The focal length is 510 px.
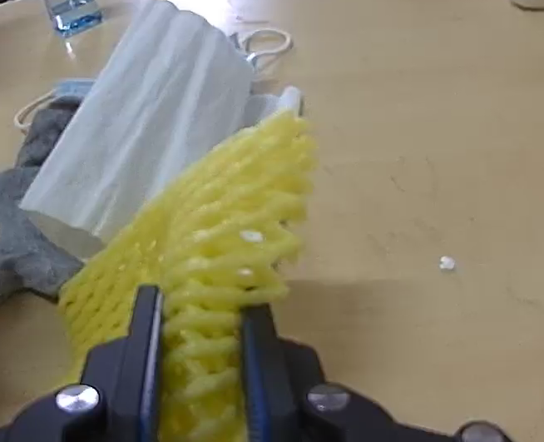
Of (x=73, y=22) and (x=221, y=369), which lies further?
(x=73, y=22)

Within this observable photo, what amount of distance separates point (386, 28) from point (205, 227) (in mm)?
238

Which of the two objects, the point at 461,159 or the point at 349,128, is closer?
the point at 461,159

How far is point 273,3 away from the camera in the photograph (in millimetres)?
350

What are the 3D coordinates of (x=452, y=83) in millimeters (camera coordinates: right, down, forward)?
(97, -70, 252)

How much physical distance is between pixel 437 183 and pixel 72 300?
0.485ft

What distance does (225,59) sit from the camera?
0.220 meters

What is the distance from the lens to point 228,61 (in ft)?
0.722

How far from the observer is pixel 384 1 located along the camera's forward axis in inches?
12.98

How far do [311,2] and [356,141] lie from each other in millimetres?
162

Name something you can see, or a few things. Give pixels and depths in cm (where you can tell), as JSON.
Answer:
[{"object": "tabletop", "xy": [533, 186], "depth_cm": 19.5}, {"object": "yellow foam net", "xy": [225, 220]}]

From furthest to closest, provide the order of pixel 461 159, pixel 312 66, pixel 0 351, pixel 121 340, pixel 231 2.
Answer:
pixel 231 2 > pixel 312 66 > pixel 461 159 > pixel 0 351 > pixel 121 340

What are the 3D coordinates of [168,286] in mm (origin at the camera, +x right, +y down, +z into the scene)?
(-23, 15, 111)

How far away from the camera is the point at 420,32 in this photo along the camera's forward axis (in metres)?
0.293

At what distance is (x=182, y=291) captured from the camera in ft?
0.353

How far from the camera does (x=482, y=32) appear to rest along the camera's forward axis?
0.931 ft

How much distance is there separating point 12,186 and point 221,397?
0.173m

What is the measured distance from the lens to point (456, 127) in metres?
0.228
